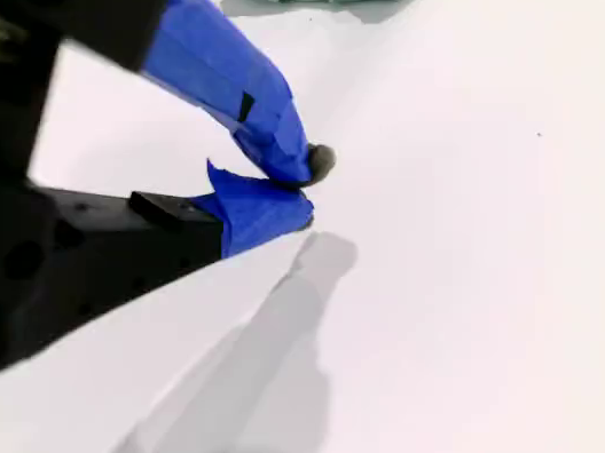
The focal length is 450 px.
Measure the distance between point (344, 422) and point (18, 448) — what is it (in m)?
0.11

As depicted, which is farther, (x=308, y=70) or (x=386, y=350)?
(x=308, y=70)

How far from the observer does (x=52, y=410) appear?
0.15 metres

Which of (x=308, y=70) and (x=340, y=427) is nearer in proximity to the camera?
(x=340, y=427)

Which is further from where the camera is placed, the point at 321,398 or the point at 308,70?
the point at 308,70

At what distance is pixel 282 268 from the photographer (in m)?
0.13

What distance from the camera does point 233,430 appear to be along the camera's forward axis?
111 millimetres

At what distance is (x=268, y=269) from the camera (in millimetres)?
136

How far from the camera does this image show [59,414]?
0.470 feet

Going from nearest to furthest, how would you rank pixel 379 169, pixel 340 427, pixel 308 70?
1. pixel 340 427
2. pixel 379 169
3. pixel 308 70

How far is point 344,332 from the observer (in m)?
0.11

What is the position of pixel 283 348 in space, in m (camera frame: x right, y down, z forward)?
(-0.005, 0.032, 0.118)

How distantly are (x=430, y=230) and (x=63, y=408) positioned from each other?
0.410 feet

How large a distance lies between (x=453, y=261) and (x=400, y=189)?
3.0 cm

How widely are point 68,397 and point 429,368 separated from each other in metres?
0.12

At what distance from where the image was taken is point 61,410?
0.14 m

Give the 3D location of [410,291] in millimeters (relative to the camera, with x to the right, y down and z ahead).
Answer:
(27, 16, 110)

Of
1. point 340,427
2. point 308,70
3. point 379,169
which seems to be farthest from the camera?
point 308,70

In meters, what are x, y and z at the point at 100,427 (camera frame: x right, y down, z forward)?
(-0.059, 0.058, 0.132)

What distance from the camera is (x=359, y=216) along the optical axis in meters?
0.13

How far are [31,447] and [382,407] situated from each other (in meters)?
0.11

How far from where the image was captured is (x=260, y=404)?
4.38 inches
